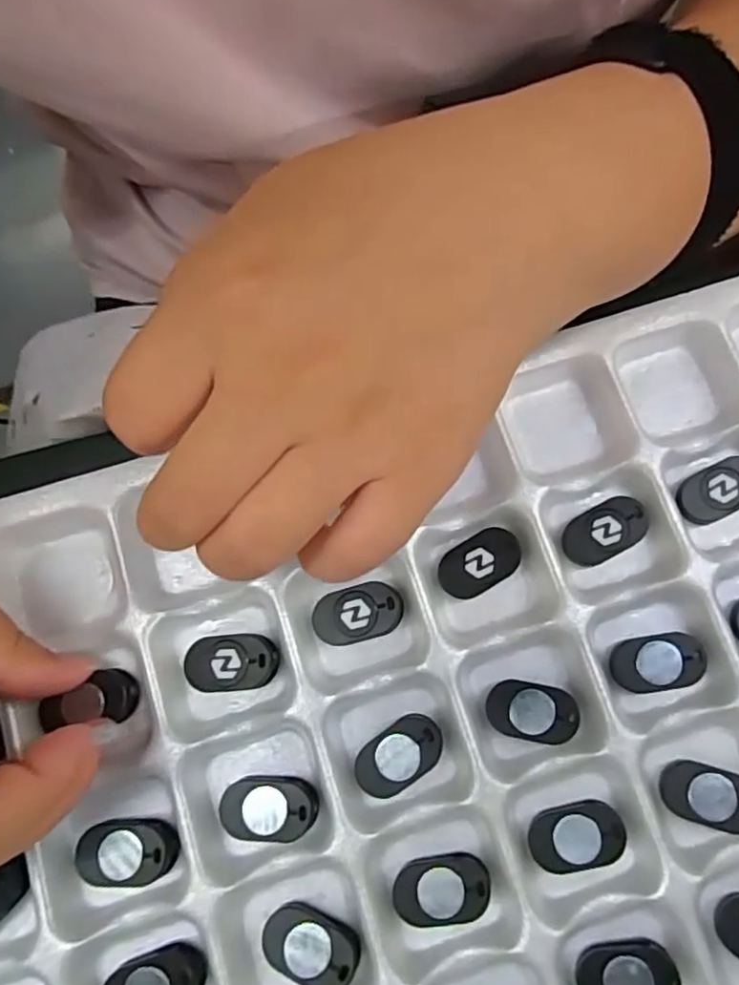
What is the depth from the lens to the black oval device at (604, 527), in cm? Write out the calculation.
Edges: (564, 553), (644, 509)
Real size parallel to the image plane ≈ 3.1 cm
Size in the image = √((644 − 564)² + (553 − 509)²) = 91 px
Focal length ≈ 650 px
Depth = focal length × real size ÷ size in the image = 650 × 3.1 ÷ 91 = 22.1 cm
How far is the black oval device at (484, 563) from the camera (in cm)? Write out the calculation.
Edges: (440, 586), (517, 540)
Real size parallel to the image plane ≈ 3.0 cm
Size in the image = √((517 − 440)² + (586 − 540)²) = 90 px
Depth = focal length × real size ÷ size in the image = 650 × 3.0 ÷ 90 = 21.7 cm
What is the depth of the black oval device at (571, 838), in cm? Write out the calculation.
Edges: (527, 837), (626, 837)
Real size parallel to the image plane ≈ 3.0 cm
Size in the image = 626 − 527 = 99 px
Depth = focal length × real size ÷ size in the image = 650 × 3.0 ÷ 99 = 19.7 cm
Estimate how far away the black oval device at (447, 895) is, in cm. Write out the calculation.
Edges: (391, 890), (490, 890)
Real size parallel to the image plane ≈ 3.0 cm
Size in the image = 490 − 391 = 99 px
Depth = focal length × real size ÷ size in the image = 650 × 3.0 ÷ 99 = 19.7 cm
